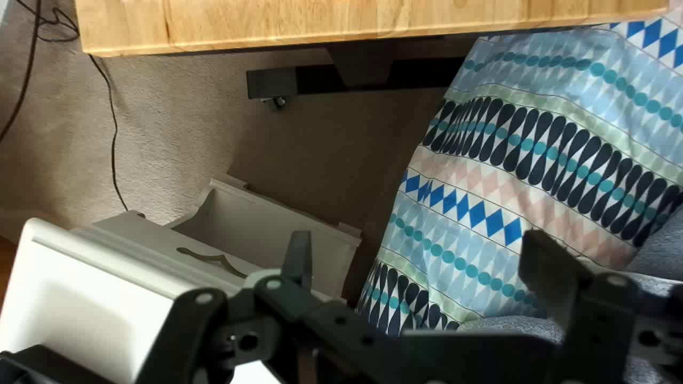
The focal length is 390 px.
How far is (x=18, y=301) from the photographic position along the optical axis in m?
0.537

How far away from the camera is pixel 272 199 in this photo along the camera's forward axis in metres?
1.176

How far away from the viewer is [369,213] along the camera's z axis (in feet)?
3.804

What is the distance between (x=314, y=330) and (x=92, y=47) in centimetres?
47.5

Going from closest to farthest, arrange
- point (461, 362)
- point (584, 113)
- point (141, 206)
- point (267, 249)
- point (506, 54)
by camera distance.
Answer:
point (461, 362)
point (584, 113)
point (506, 54)
point (267, 249)
point (141, 206)

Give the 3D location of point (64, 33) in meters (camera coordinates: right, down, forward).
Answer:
(-0.828, -0.477, 1.160)

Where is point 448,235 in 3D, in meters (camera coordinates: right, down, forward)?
(0.147, 0.058, 0.552)

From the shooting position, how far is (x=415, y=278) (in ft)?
1.872

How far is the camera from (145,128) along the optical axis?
1.182 m

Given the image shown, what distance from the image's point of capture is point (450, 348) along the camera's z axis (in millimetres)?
91

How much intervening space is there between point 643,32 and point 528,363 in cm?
57.9

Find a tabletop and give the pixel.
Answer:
(373, 18)

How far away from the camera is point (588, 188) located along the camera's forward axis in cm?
52.4

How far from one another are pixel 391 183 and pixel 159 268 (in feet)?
2.398

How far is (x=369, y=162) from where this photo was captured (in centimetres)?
114.0

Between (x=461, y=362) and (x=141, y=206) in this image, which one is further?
(x=141, y=206)

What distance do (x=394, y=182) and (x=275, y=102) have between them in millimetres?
415

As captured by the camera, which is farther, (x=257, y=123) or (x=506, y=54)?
(x=257, y=123)
